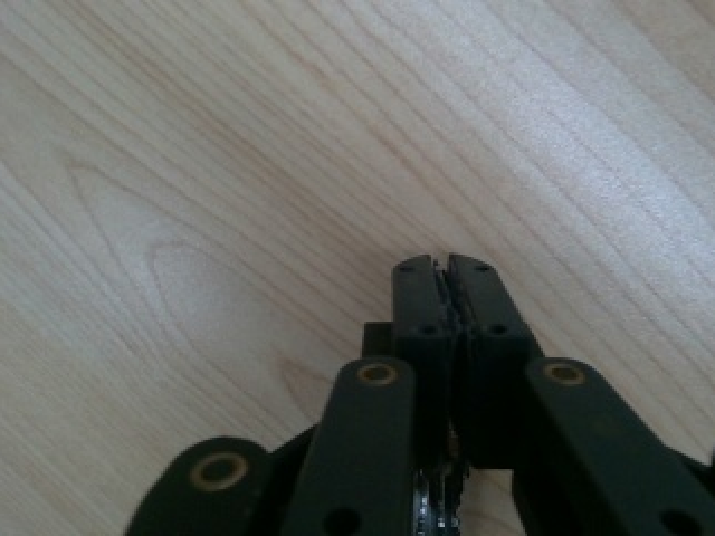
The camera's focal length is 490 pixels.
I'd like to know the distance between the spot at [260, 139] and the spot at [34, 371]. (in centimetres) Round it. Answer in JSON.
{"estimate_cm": 9}

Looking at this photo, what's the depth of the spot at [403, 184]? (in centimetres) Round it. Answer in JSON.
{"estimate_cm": 11}

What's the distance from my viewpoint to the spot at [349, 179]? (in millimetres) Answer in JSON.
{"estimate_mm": 112}

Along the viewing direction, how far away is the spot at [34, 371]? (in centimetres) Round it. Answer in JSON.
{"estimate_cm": 13}

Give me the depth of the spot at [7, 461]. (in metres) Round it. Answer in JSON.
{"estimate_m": 0.14}

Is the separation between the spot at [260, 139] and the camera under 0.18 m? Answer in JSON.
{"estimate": true}

